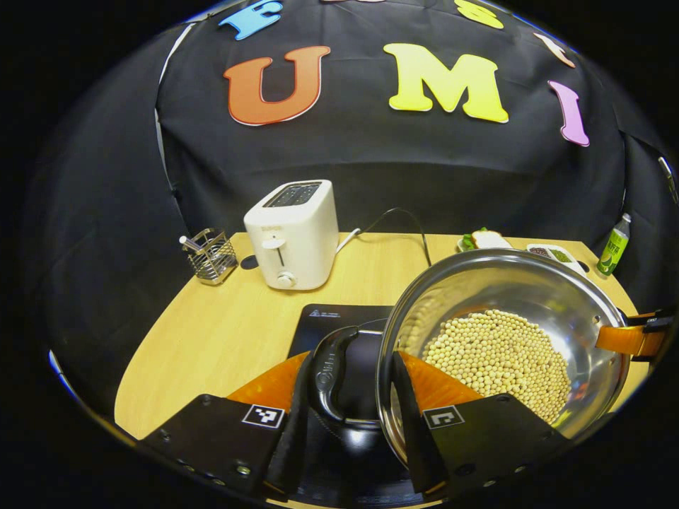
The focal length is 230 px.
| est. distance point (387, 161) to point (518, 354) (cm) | 52 |
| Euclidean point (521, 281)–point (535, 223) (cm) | 58 |
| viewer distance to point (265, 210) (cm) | 32 |
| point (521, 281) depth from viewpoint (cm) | 18 |
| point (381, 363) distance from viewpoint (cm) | 11 |
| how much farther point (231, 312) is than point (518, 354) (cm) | 20 |
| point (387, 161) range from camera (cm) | 50 |
